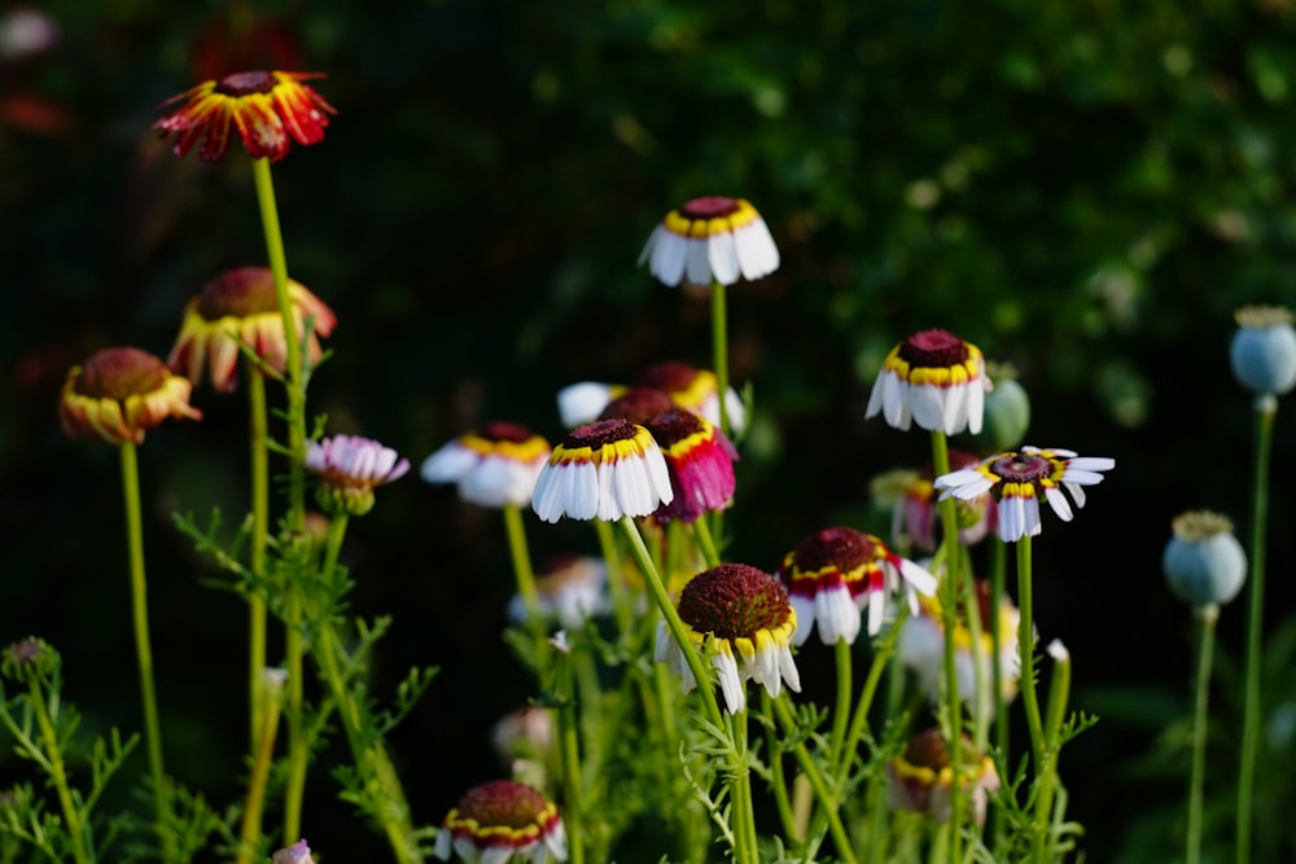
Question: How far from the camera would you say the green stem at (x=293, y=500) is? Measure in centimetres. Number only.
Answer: 72.0

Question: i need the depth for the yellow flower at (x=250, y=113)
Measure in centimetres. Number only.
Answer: 68.6

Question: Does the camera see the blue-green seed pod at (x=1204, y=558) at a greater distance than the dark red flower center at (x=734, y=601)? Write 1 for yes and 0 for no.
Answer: 1

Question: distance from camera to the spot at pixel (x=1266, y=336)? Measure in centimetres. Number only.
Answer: 74.0

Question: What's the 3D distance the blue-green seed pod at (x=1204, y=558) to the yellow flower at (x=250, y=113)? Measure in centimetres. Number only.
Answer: 29.4

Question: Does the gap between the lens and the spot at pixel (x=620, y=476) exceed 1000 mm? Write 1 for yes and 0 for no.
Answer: 0

